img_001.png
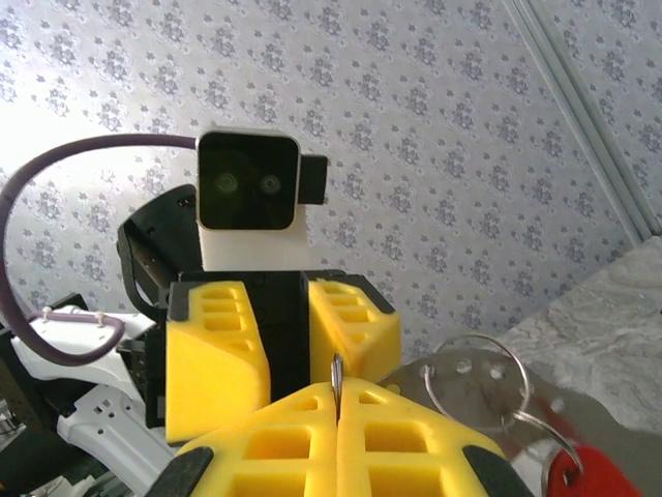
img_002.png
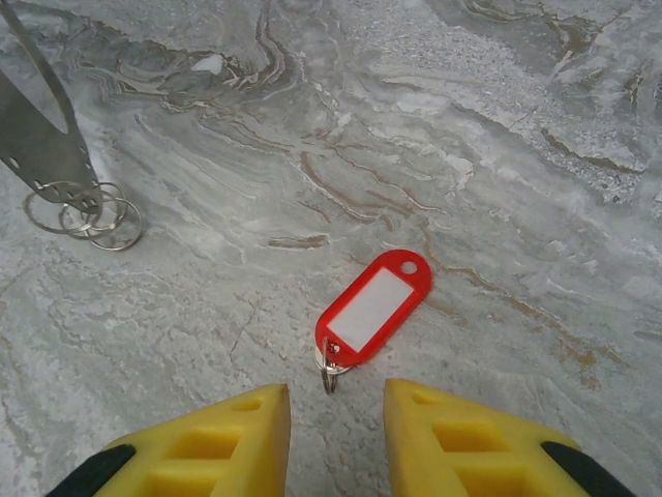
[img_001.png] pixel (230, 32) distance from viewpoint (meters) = 0.678
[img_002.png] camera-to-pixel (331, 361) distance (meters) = 0.129
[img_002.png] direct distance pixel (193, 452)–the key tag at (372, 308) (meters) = 0.076
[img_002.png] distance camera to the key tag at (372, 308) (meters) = 0.136
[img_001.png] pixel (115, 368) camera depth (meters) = 0.324
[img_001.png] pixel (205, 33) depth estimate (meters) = 0.676
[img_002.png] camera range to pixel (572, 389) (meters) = 0.115
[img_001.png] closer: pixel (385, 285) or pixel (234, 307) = pixel (234, 307)
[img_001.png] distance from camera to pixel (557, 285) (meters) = 0.759
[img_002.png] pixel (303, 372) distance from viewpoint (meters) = 0.132
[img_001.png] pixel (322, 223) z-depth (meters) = 0.719
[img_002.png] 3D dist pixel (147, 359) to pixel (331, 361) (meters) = 0.067
